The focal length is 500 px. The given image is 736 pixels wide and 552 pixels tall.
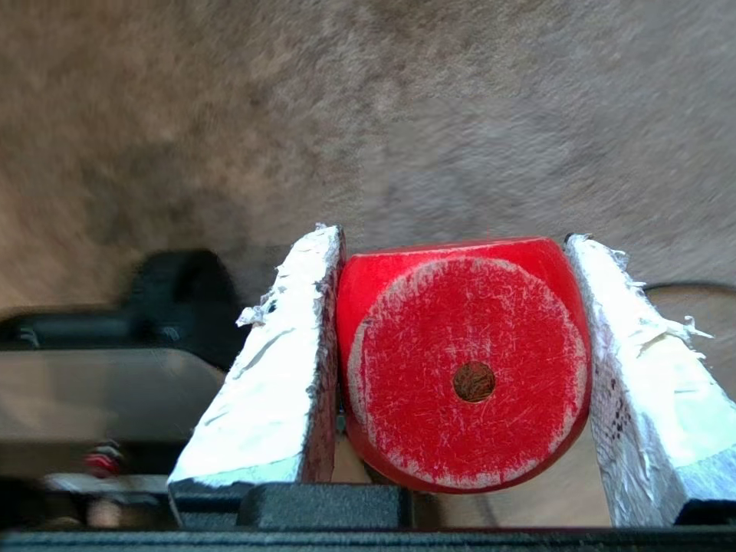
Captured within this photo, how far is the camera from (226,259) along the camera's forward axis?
0.636m

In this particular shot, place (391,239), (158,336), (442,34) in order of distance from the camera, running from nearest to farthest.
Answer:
1. (158,336)
2. (442,34)
3. (391,239)

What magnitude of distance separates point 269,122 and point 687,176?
46.3 centimetres

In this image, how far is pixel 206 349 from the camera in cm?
39.9

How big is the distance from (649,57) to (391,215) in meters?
0.314

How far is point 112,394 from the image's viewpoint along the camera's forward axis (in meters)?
0.420

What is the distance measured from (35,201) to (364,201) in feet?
1.353

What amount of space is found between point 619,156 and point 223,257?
479 mm

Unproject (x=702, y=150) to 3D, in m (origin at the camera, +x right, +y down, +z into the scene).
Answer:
(0.358, -0.134, 0.494)

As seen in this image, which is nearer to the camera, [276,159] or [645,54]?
[645,54]

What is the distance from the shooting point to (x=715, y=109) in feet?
1.567

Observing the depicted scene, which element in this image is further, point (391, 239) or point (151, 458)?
point (391, 239)

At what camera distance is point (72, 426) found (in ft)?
1.449

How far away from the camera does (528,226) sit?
1.815 feet

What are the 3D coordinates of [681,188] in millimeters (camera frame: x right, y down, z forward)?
(346, -97, 512)

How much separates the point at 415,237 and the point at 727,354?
426 mm

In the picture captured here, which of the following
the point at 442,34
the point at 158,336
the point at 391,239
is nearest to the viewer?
the point at 158,336

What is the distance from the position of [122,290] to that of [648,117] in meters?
0.670

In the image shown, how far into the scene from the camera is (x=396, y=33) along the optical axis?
0.499 metres

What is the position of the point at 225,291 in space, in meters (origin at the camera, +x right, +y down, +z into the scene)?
(-0.173, 0.020, 0.626)

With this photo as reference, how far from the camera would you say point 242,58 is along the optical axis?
0.536 metres

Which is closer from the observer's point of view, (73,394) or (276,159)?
(73,394)

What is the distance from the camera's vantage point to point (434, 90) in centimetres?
51.4
